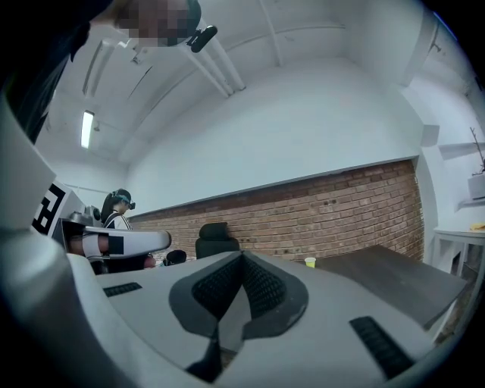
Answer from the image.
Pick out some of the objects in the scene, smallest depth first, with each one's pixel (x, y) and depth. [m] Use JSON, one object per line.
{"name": "yellow-green cup", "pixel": [309, 261], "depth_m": 0.602}
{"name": "black office chair", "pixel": [173, 258], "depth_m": 0.913}
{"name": "black office chair", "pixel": [214, 239], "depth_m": 1.001}

